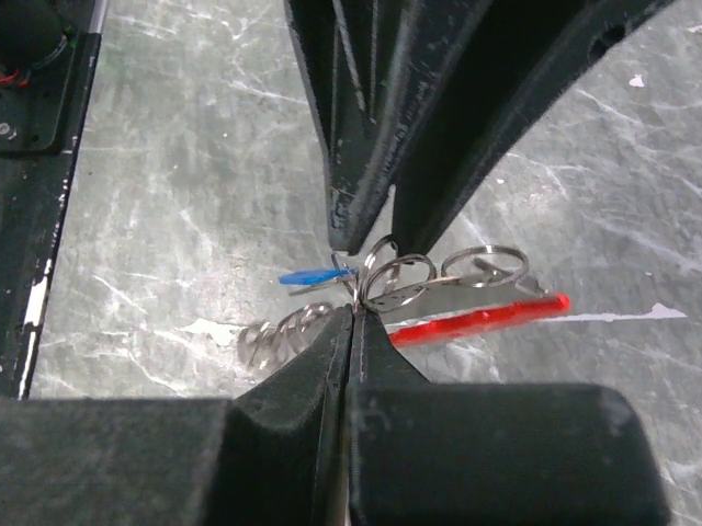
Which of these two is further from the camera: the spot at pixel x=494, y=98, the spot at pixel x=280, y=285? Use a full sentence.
In this photo, of the spot at pixel x=494, y=98 and the spot at pixel x=280, y=285, the more distant one is the spot at pixel x=280, y=285.

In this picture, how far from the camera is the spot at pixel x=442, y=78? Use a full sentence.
The estimated depth of the spot at pixel x=442, y=78 from the camera is 4.1 in.

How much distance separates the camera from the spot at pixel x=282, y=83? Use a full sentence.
Judging by eye, the spot at pixel x=282, y=83 is 14.9 in from the camera.

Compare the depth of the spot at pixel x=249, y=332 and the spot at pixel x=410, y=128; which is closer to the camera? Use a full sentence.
Between the spot at pixel x=249, y=332 and the spot at pixel x=410, y=128, the one closer to the camera is the spot at pixel x=410, y=128.

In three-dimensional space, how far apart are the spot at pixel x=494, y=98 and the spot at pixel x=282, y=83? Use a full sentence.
A straight line from the spot at pixel x=494, y=98 to the spot at pixel x=282, y=83 would be 11.6 in long.

